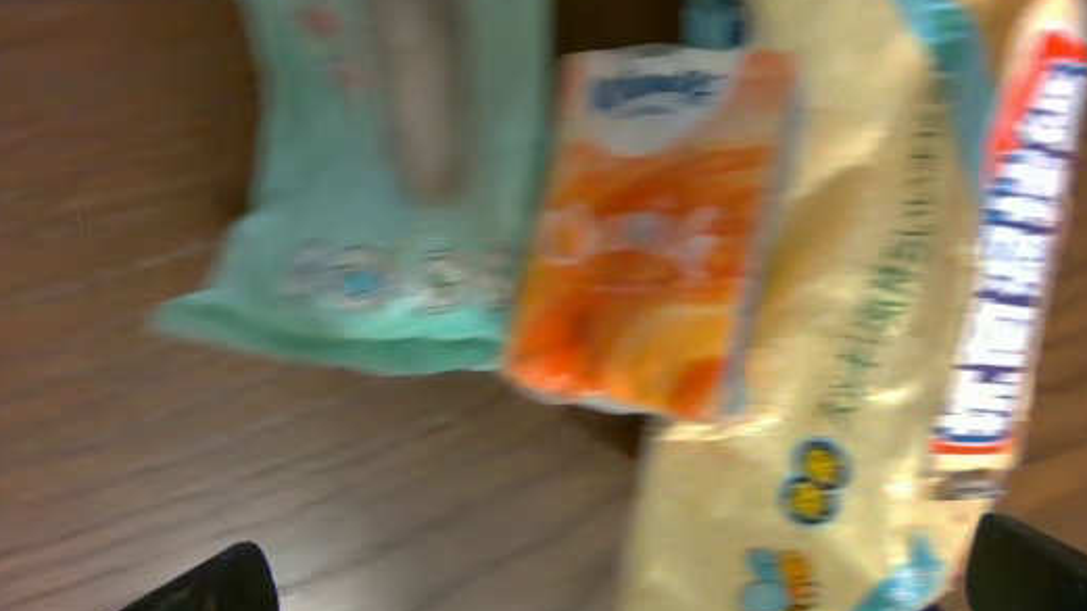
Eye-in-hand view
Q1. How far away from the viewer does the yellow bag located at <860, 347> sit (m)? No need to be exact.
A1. Estimated at 0.13 metres.

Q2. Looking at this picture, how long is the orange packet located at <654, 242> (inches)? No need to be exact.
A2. About 3 inches.

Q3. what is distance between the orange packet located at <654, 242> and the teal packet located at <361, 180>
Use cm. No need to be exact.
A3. approx 6 centimetres

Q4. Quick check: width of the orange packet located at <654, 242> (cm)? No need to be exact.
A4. 4 centimetres, roughly.

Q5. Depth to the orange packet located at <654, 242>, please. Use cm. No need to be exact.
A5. Maybe 13 centimetres.

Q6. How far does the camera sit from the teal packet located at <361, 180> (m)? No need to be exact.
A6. Somewhere near 0.13 metres.

